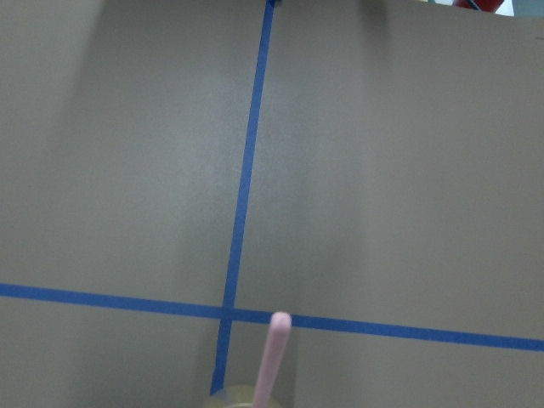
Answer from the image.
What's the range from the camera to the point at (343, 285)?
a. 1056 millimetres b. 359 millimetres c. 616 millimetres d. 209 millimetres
b. 359 millimetres
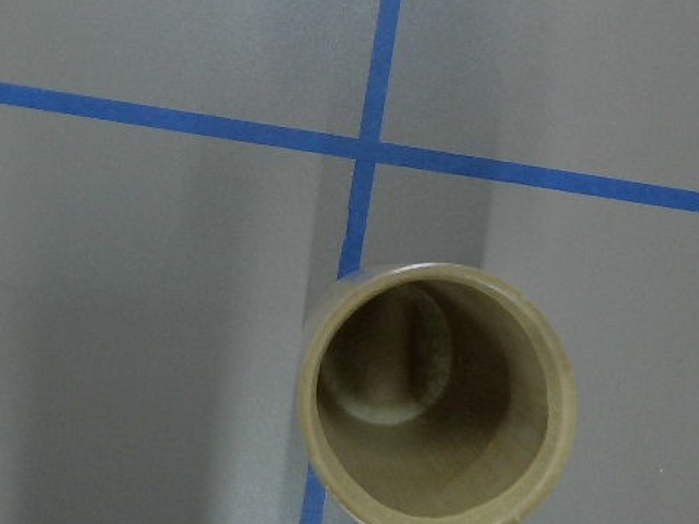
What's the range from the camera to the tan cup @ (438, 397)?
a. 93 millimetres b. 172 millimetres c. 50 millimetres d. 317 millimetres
d. 317 millimetres
